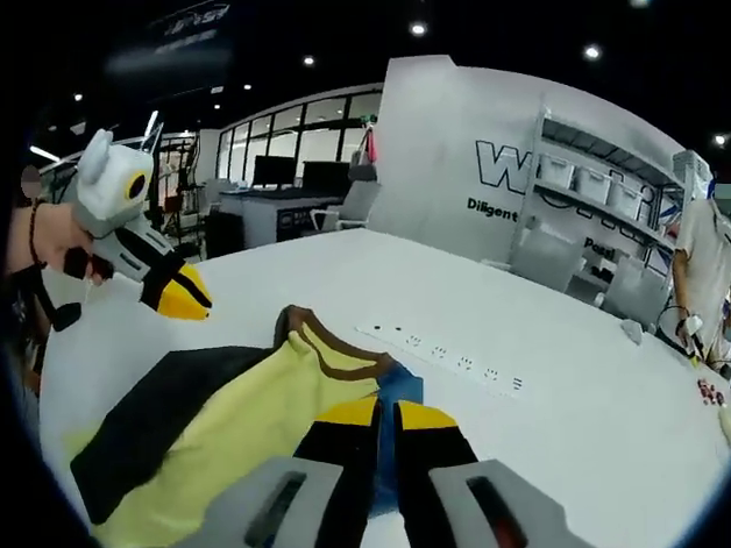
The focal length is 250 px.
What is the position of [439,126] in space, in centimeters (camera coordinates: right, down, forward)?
(73.5, -155.4, 214.4)

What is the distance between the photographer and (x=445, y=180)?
2304 millimetres

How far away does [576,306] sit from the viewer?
21.91 inches

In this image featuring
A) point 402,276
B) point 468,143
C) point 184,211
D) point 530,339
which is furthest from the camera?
point 184,211

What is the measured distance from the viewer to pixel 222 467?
0.131 meters

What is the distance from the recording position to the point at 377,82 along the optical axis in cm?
274.3

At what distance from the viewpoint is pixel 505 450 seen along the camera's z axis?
0.561 ft

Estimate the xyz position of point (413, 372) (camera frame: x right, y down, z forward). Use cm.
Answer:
(5.9, 12.3, 28.4)

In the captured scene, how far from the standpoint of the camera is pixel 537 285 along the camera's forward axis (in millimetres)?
677

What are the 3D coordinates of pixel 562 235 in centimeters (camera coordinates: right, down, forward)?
(185.8, -40.1, 176.7)

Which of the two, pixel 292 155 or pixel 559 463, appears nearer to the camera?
pixel 559 463

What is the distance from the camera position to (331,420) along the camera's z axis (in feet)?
0.261

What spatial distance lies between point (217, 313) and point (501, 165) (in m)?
2.515

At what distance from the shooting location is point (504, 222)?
2.092m

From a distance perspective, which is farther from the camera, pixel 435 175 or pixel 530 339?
pixel 435 175

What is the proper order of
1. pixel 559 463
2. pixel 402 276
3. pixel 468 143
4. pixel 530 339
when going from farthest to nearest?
pixel 468 143, pixel 402 276, pixel 530 339, pixel 559 463

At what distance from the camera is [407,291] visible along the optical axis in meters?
0.510

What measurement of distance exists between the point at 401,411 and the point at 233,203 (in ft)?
8.961

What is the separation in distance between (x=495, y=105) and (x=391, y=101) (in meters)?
1.126

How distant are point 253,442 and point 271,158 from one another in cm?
296.6

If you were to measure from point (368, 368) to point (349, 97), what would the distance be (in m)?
4.082

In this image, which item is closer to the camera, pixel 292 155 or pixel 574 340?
pixel 574 340

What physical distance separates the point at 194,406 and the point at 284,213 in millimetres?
2069
